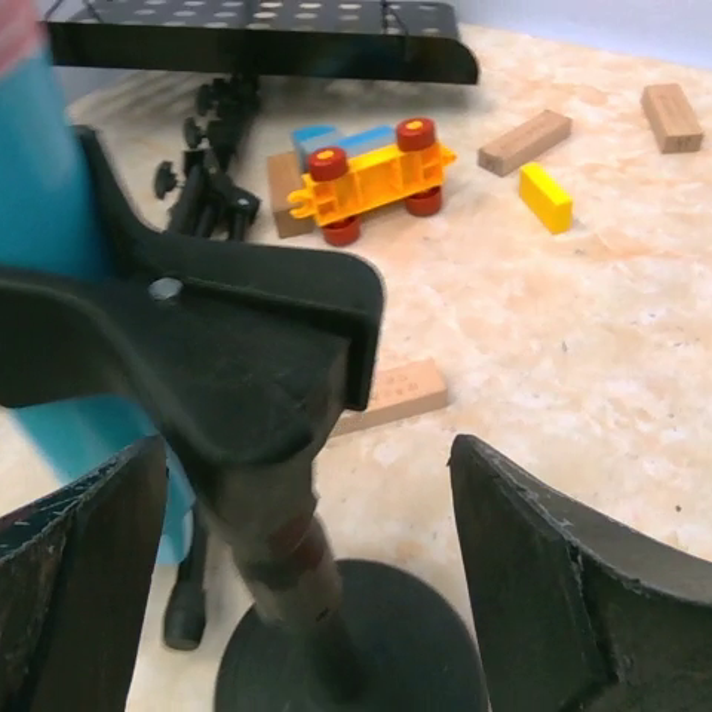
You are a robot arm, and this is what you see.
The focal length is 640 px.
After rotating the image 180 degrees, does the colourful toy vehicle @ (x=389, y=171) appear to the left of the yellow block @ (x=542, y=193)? no
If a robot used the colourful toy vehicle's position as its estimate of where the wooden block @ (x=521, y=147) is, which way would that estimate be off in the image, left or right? left
